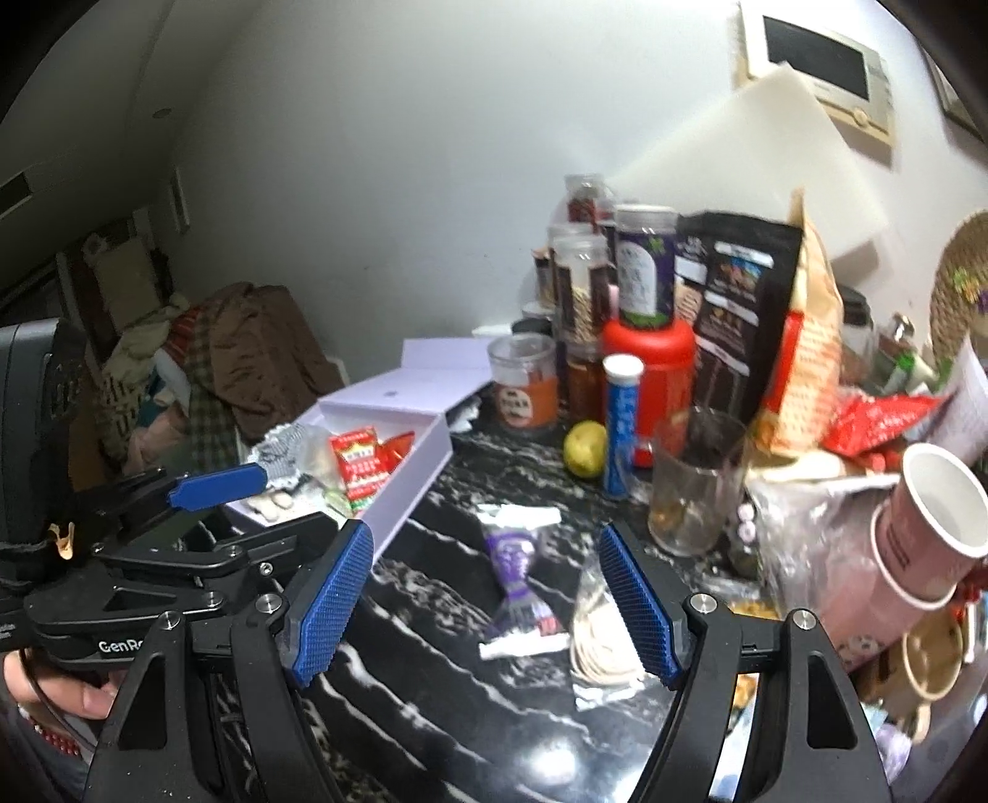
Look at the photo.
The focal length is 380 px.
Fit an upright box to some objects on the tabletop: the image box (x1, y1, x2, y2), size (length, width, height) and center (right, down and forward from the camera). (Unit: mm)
1. purple snack packet: [477, 505, 569, 660], [105, 65, 59], [22, 140, 270] mm

